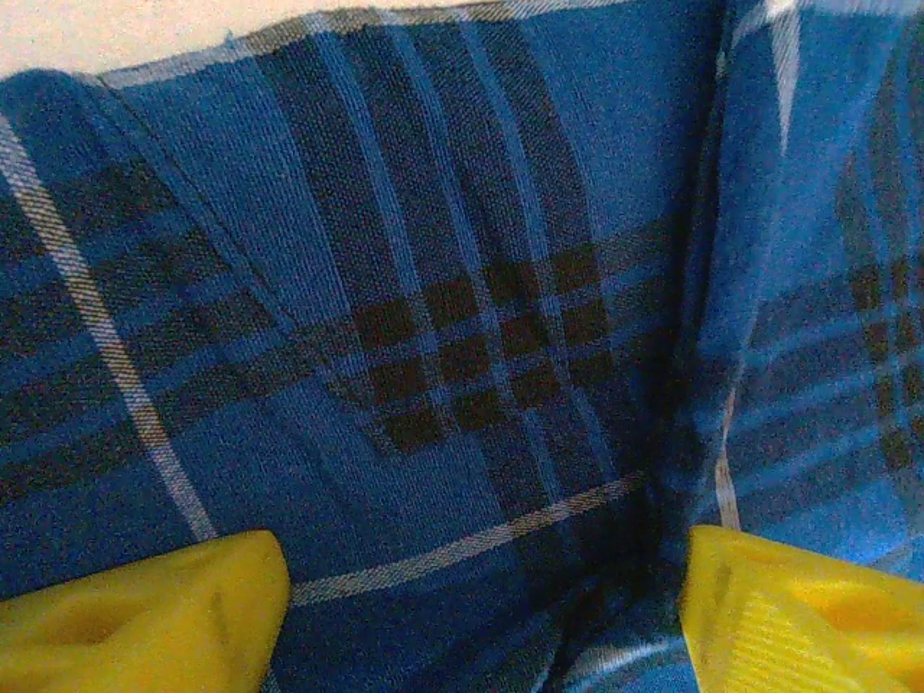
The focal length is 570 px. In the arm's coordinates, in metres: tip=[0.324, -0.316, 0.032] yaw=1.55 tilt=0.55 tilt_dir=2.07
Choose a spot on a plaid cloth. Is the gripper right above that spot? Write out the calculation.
Plaid cloth: pixel (472, 299)
Going straight down, the gripper lands at: (472, 556)
Gap right in the image ≈ -0.001 m
Gap up in the image ≈ 0.043 m
Image right, in the arm's axes = (cos(yaw), sin(yaw)) = (cos(1.55), sin(1.55)) = (0.021, 1.000)
Image up, in the arm's axes = (-sin(yaw), cos(yaw)) = (-1.000, 0.021)
Move = gap right × image right + gap up × image up = -0.001 × (0.021, 1.000) + 0.043 × (-1.000, 0.021) = (-0.043, 0.000) m
Target = tip + move = (0.324, -0.316) + (-0.043, 0.000) = (0.281, -0.316) m
Distance to move = √((-0.043)² + 0.000²) = 0.043 m
Lined up (within 0.02 m)? 0.043 ≥ 0.02, so no
